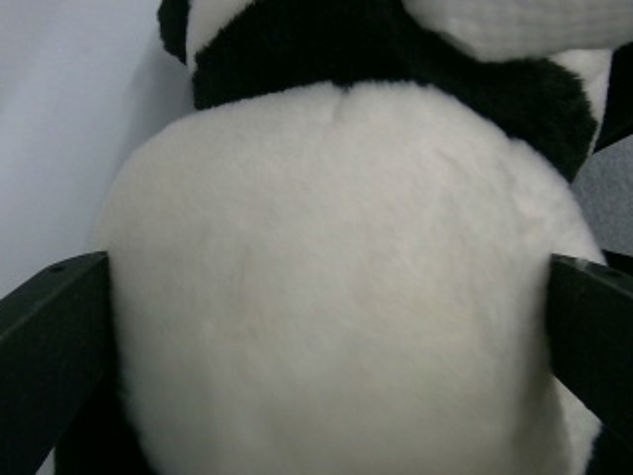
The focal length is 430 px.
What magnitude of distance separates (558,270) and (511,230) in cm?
1.1

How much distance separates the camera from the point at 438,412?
0.253ft

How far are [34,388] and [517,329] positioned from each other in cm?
8.5

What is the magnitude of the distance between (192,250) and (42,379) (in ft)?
0.132

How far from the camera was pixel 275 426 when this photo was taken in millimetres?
89

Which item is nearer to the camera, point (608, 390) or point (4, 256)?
point (608, 390)

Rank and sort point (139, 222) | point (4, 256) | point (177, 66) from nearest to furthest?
1. point (139, 222)
2. point (4, 256)
3. point (177, 66)

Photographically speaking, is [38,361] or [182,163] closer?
[38,361]

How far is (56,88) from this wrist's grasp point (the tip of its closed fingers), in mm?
159

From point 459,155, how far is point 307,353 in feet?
0.183

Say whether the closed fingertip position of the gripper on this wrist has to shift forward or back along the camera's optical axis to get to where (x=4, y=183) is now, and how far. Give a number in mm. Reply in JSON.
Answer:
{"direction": "forward", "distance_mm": 50}

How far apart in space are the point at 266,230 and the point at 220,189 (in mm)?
15

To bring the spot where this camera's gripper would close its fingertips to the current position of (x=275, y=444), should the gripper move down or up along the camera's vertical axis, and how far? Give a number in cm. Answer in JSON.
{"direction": "down", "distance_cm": 3.6}

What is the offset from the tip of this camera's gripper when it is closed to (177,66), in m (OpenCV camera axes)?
(-0.072, -0.094, 0.098)

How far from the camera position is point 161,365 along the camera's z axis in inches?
3.24

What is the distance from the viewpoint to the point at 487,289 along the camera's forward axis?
0.319 ft

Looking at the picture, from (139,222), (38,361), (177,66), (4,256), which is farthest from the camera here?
(177,66)

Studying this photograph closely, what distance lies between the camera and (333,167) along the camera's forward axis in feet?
0.312

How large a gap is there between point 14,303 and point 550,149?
122mm

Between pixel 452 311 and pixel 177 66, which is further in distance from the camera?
pixel 177 66

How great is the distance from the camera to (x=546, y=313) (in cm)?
9.1

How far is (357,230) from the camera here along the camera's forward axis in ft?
0.301

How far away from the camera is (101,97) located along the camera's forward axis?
0.628ft

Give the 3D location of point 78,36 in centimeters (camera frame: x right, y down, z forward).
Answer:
(-11.6, -9.8, 20.0)

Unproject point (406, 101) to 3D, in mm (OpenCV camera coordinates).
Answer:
(21, -31, 101)

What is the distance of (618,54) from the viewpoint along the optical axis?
295 millimetres

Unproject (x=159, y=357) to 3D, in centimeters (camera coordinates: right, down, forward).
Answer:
(-3.1, 2.4, 8.3)
